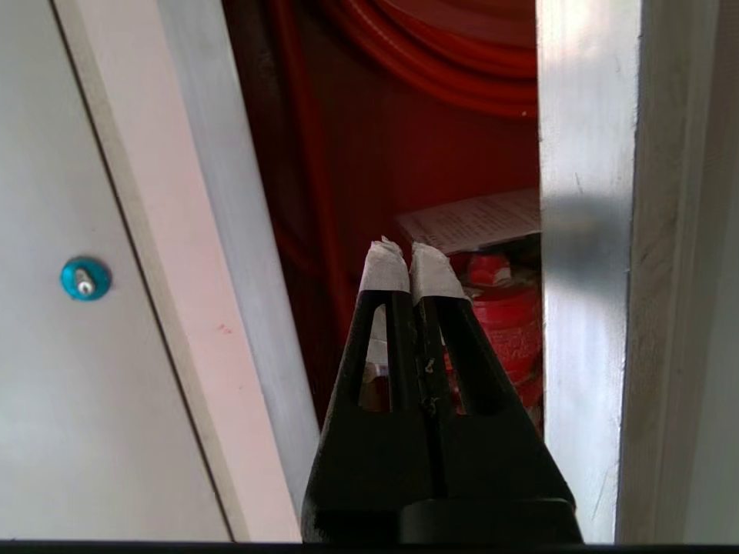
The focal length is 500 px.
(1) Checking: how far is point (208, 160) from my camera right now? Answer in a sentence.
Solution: It's 33.0 centimeters away.
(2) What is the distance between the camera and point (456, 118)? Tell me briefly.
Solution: Approximately 53.1 centimeters.
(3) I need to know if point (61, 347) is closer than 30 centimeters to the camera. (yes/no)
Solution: no
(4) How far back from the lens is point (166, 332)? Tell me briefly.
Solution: Estimated at 58.7 centimeters.
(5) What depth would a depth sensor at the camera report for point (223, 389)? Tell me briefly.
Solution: 58.6 centimeters from the camera.
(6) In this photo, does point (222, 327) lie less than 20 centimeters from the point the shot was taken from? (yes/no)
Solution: no
